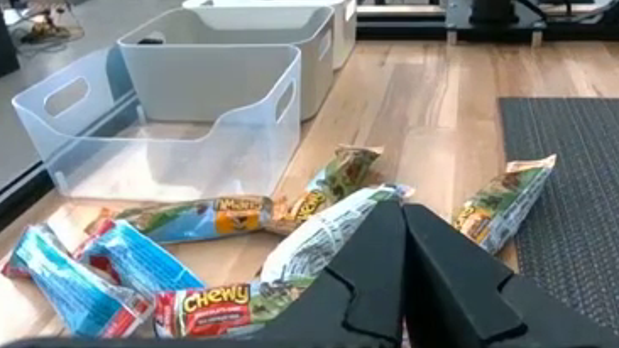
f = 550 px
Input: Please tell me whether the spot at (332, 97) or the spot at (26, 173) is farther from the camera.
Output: the spot at (332, 97)
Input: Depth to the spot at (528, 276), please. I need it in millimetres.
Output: 317 millimeters
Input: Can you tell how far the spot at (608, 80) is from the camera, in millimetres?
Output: 547 millimeters
